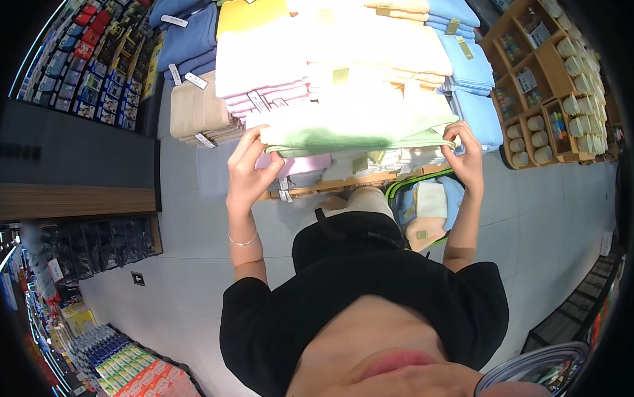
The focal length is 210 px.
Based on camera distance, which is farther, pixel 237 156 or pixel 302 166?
pixel 302 166

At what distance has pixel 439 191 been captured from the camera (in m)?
0.94

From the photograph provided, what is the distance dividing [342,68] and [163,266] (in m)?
2.32

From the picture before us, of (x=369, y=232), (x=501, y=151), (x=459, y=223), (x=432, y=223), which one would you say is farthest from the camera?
(x=501, y=151)

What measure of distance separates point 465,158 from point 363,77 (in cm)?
29.2

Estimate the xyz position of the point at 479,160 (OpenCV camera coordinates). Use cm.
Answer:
(27.4, -6.4, 27.0)

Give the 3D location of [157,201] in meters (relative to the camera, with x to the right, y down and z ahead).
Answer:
(-1.541, 0.029, 1.600)

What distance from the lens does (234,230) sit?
35.2cm

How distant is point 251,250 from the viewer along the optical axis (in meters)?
0.41

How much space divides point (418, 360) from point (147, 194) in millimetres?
1937

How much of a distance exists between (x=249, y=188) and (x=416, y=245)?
92.9 cm

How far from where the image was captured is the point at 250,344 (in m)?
0.19

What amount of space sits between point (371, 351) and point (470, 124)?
588 millimetres

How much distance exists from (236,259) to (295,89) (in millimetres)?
395

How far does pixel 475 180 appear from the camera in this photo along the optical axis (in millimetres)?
290

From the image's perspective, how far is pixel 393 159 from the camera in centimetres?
56.2

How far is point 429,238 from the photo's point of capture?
3.154 ft

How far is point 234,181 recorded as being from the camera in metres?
0.28

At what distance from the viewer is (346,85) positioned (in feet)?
1.44

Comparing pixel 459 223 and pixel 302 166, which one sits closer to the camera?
pixel 459 223

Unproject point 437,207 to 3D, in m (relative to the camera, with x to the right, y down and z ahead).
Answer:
(0.605, 0.042, 0.924)

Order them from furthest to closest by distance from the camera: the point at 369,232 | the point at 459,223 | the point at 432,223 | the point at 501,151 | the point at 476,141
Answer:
1. the point at 501,151
2. the point at 432,223
3. the point at 369,232
4. the point at 459,223
5. the point at 476,141

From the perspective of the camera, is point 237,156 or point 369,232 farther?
point 369,232
